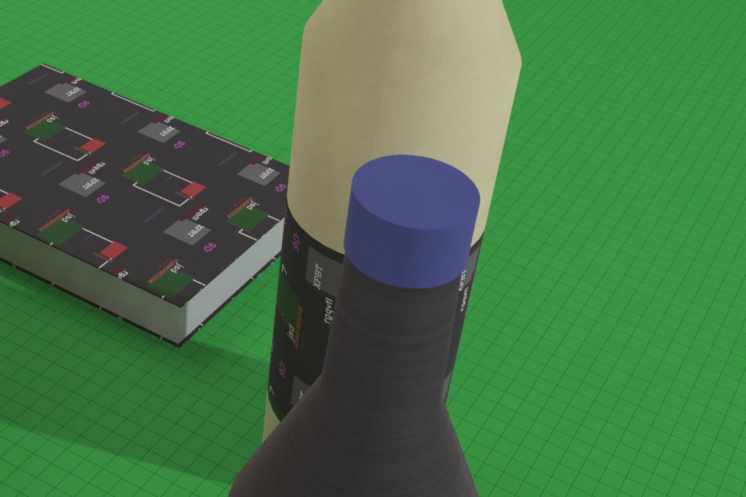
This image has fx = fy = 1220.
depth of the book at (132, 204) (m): 0.718
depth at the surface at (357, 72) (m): 0.453
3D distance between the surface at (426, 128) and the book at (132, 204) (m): 0.307
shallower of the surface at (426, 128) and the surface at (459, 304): surface at (426, 128)
